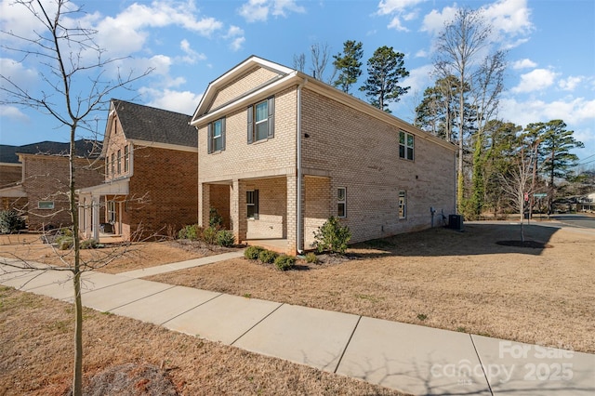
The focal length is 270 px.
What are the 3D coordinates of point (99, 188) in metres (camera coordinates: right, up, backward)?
(-9.91, 0.49, -13.30)

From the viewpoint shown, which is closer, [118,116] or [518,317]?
[518,317]

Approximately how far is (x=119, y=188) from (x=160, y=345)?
12801 millimetres

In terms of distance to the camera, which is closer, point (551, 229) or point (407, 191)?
point (407, 191)

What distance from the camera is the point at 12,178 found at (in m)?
23.6

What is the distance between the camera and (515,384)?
9.45 feet

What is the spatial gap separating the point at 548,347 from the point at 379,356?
2.34m

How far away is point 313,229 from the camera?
35.7 feet

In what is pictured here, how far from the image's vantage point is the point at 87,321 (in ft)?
15.0

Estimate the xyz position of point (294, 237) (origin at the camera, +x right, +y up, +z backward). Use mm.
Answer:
(-112, -1362, -9180)

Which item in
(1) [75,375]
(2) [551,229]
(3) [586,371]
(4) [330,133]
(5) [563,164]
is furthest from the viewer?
(5) [563,164]

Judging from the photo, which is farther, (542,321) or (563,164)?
(563,164)

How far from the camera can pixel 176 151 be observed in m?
15.8

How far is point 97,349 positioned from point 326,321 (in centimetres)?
334

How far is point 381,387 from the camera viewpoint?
2828mm

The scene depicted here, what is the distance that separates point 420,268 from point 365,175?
4.97 metres

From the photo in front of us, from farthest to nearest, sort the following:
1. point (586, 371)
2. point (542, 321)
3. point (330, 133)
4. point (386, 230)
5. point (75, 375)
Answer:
1. point (386, 230)
2. point (330, 133)
3. point (542, 321)
4. point (586, 371)
5. point (75, 375)

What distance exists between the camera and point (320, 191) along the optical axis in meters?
10.6

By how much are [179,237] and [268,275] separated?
809cm

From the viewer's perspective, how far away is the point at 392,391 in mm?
2766

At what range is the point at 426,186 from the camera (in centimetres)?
1662

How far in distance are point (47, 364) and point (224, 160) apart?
991 cm

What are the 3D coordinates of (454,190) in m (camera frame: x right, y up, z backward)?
(11.88, 0.60, -20.19)
